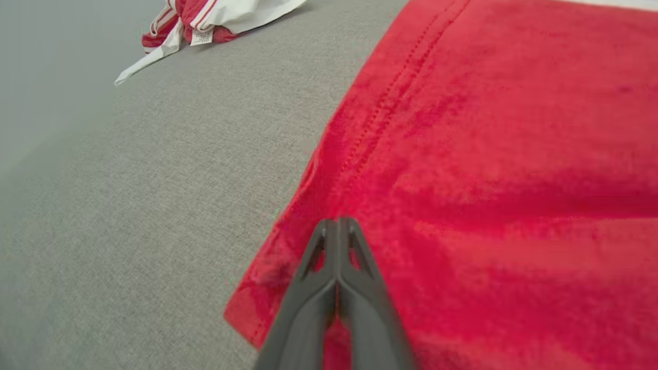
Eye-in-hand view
From where the picture was taken, the spot at x=111, y=37 is about 28.0 inches away.
The spot at x=63, y=79 and the spot at x=267, y=220 are 29.2 inches apart.
Along the camera's viewing axis, the spot at x=237, y=251 is 6.5 inches out.
Of the spot at x=261, y=9 and the spot at x=117, y=267, the lower depth value goes to the spot at x=117, y=267.
The actual distance between the spot at x=161, y=343 and the spot at x=117, y=267 is close to 2.5 inches.
The camera sees the spot at x=267, y=220 at a depth of 6.8 inches.
